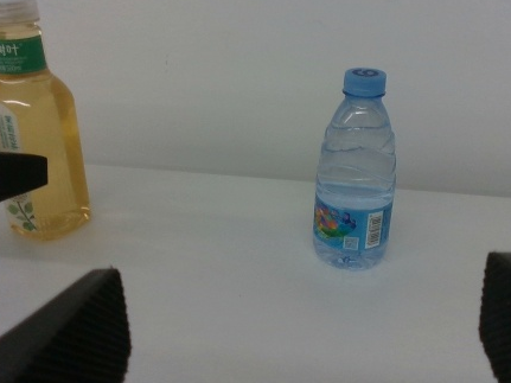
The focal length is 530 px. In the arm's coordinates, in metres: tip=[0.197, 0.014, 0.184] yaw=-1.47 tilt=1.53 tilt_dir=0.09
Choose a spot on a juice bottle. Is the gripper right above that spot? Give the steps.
Juice bottle: pixel (31, 134)
Spot straight below the gripper: below the picture
Offset right in the picture ≈ -0.211 m
Offset up in the picture ≈ 0.323 m
Picture right, in the arm's axes = (cos(yaw), sin(yaw)) = (cos(-1.47), sin(-1.47)) = (0.101, -0.995)
Picture up, in the arm's axes = (-sin(yaw), cos(yaw)) = (0.995, 0.101)
Move = offset right × picture right + offset up × picture up = -0.211 × (0.101, -0.995) + 0.323 × (0.995, 0.101) = (0.300, 0.243) m
Target = tip + move = (0.197, 0.014) + (0.300, 0.243) = (0.497, 0.257) m
Distance to move = √(0.300² + 0.243²) = 0.386 m
Lined up (within 0.02 m)? 0.386 ≥ 0.02, so no
